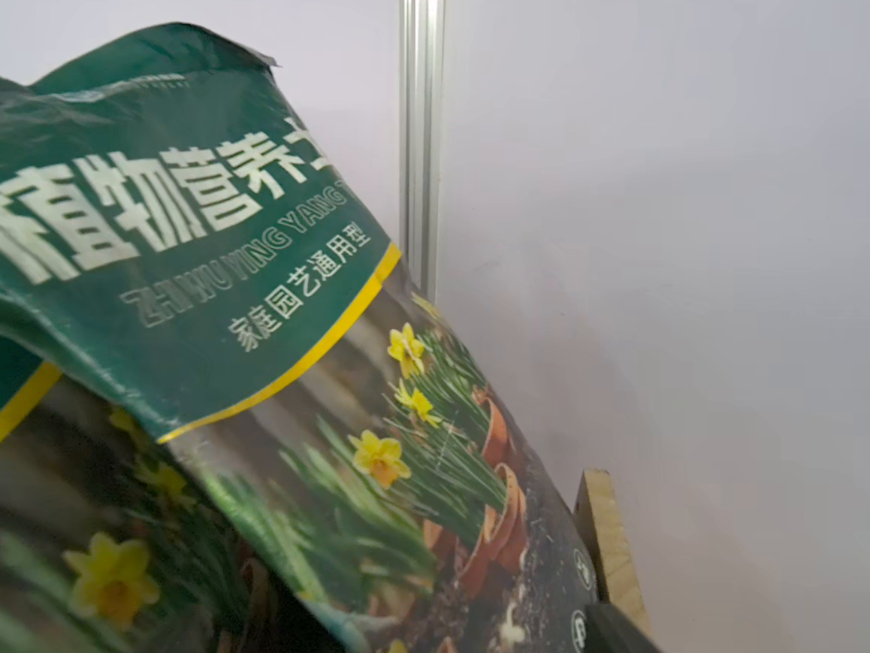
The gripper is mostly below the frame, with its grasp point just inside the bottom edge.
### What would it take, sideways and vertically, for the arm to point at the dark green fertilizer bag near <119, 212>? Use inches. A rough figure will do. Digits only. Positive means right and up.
(-3, +2)

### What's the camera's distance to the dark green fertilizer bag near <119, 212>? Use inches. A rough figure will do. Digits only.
6

